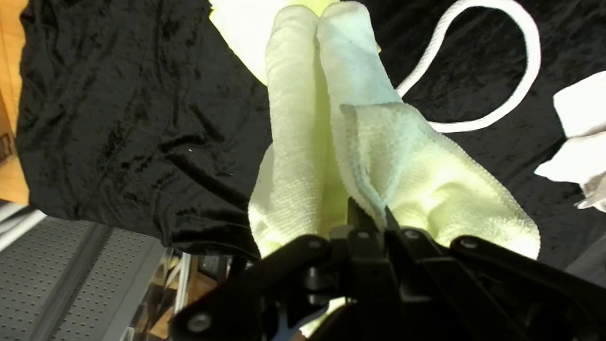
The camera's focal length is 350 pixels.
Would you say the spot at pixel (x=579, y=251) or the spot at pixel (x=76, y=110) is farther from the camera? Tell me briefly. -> Farther: the spot at pixel (x=579, y=251)
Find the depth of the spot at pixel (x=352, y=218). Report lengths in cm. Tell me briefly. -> 14.8 cm from the camera.
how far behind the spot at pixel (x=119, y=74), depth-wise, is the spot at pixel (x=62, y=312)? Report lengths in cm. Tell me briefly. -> The spot at pixel (x=62, y=312) is farther by 57.2 cm.
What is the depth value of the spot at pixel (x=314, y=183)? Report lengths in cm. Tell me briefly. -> Maybe 17.1 cm.
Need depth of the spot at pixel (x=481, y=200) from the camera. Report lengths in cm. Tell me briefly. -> It's 16.0 cm away.
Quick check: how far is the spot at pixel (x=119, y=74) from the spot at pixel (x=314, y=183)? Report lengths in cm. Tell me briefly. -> It's about 42.7 cm.
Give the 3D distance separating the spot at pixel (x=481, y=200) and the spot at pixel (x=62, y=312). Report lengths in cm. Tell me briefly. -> Roughly 127.4 cm.
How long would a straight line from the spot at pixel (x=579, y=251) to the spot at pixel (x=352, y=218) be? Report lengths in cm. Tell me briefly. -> I get 68.5 cm.
